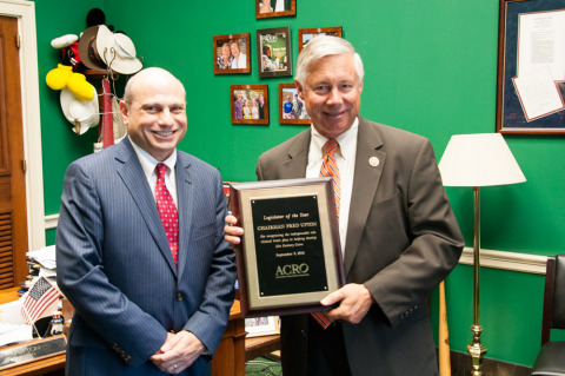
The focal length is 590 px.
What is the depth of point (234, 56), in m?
4.320
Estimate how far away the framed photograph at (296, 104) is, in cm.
403.1
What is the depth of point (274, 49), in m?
4.051
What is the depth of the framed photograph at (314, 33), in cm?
385.7
